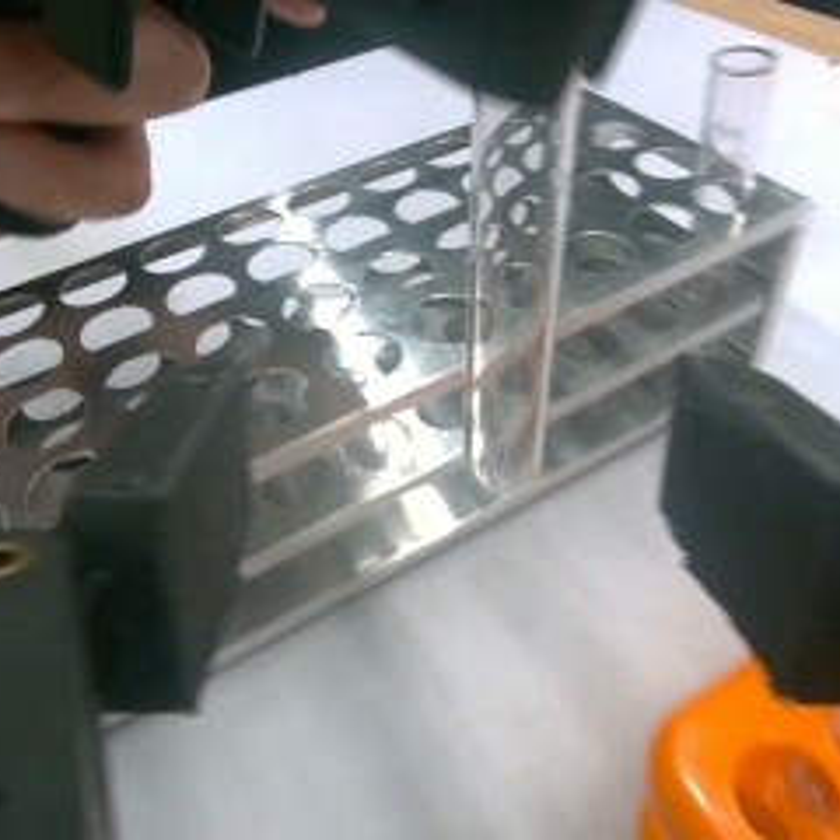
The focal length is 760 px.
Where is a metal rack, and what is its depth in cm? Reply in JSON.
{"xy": [306, 288], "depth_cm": 19.9}
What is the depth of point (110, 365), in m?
0.185
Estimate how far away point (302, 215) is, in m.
0.224
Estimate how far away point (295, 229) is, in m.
0.219
